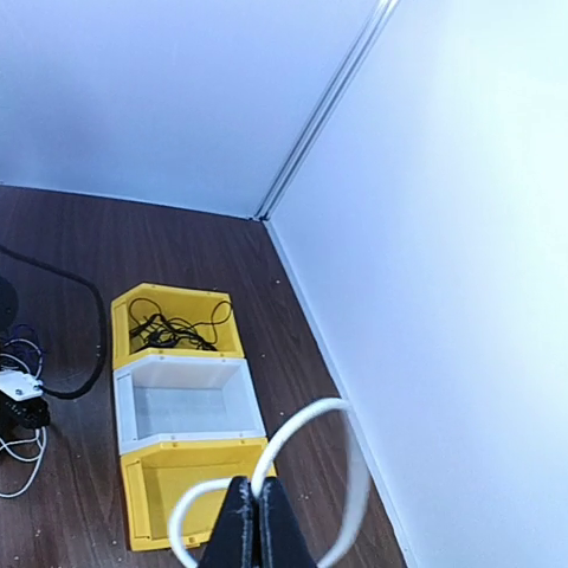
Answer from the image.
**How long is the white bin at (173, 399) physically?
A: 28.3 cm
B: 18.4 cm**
B

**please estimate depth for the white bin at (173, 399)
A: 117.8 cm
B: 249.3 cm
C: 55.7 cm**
C

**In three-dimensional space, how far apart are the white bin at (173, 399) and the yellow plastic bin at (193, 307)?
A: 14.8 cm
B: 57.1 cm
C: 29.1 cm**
A

